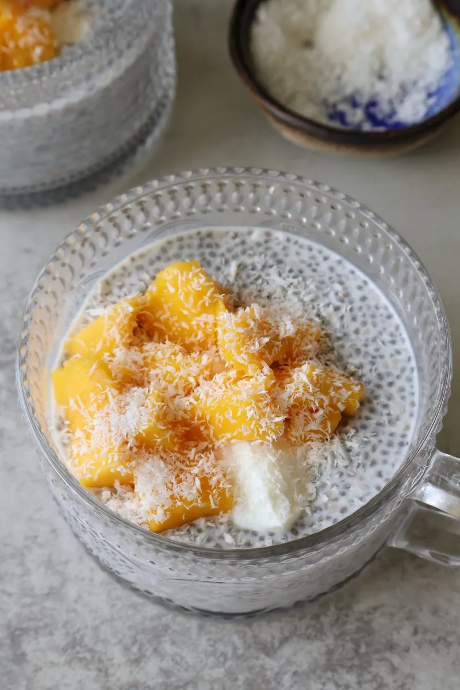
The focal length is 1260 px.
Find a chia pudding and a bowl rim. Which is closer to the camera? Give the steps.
Chia pudding: pixel (349, 352), depth: about 29.5 cm
Bowl rim: pixel (236, 552), depth: about 25.4 cm
Depths: 25.4 < 29.5
Answer: bowl rim
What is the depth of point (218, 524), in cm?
26.8
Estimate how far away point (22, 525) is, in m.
0.303
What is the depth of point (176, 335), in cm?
28.7
